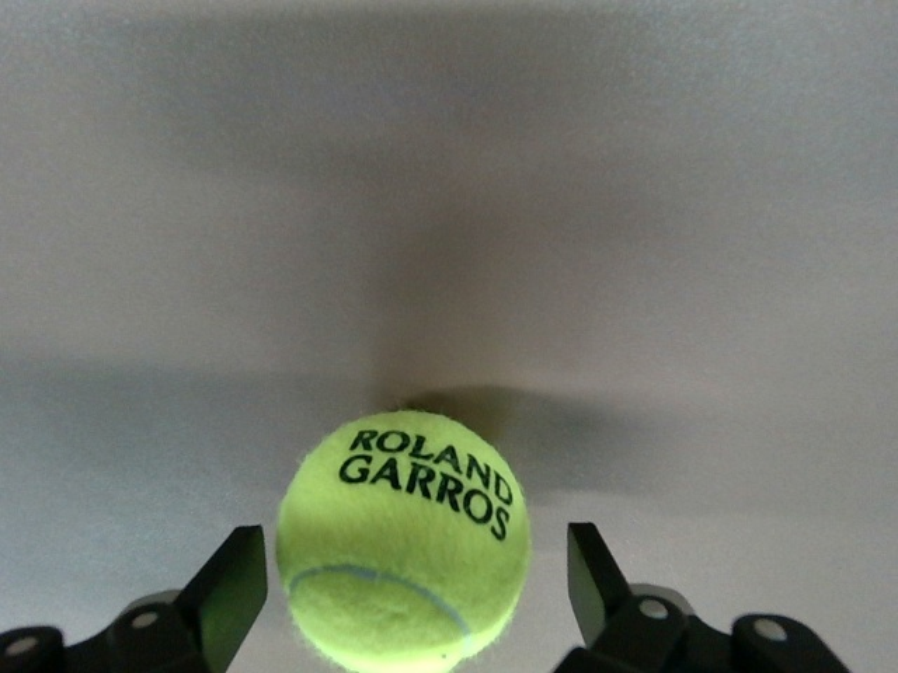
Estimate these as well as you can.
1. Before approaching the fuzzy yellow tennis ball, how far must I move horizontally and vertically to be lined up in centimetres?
left: 0.0 centimetres / up: 2.4 centimetres
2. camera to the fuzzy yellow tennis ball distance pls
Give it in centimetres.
roughly 11.7 centimetres
